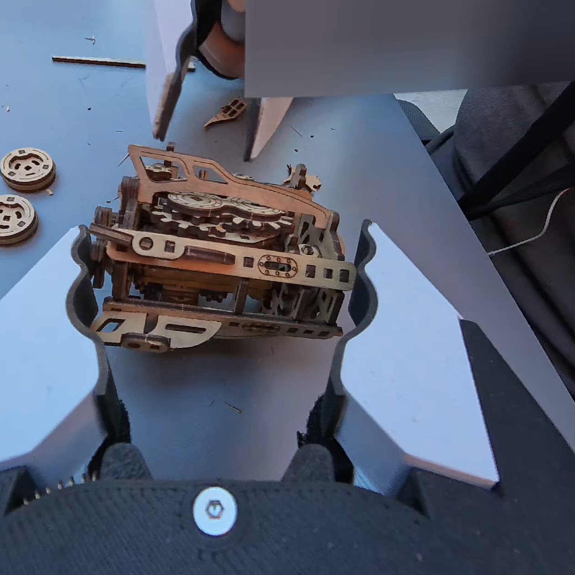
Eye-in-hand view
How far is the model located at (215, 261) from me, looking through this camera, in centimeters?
11.2 cm

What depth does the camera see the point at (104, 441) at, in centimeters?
7.4 cm

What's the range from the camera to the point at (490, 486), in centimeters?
6.6 cm

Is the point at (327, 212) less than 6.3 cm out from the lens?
no

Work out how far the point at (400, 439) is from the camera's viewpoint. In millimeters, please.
69 mm

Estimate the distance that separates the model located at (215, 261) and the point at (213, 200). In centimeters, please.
2.6 cm

